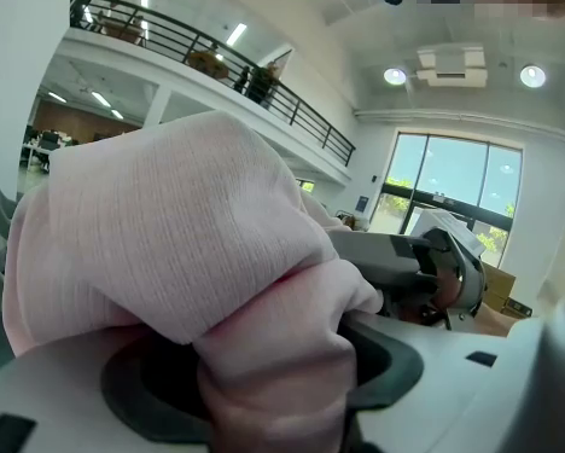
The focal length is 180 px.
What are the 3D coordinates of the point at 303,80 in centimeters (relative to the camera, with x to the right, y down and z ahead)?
(63.2, -387.5, 406.4)

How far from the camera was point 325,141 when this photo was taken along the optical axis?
16.208 feet

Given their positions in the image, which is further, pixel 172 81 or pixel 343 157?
pixel 343 157

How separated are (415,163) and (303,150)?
3.35m

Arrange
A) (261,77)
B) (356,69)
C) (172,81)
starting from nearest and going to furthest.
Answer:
(172,81) → (261,77) → (356,69)

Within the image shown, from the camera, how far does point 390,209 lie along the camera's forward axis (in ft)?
16.26

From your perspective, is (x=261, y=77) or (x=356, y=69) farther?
(x=356, y=69)

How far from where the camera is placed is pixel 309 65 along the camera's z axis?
4012 mm

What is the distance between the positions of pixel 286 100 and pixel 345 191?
3.32 meters

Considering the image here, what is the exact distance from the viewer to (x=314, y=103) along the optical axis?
444.7 cm

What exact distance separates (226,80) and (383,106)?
4.86 meters

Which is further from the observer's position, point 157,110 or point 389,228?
point 389,228

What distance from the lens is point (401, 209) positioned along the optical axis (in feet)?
15.57

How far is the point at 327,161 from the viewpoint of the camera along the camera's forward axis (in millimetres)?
4988

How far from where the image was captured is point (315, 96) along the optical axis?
440.5 centimetres

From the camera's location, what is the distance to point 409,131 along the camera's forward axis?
4.67 meters

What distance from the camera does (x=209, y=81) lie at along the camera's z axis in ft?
8.44

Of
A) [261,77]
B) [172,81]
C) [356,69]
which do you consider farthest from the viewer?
[356,69]

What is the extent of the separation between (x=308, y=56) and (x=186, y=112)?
3591 mm

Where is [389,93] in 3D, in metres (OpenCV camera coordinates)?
(3.622, -4.315, 4.807)

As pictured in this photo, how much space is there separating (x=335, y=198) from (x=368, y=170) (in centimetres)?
140.8

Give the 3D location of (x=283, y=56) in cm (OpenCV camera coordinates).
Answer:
(11.0, -462.1, 385.5)

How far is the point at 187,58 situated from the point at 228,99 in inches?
46.01
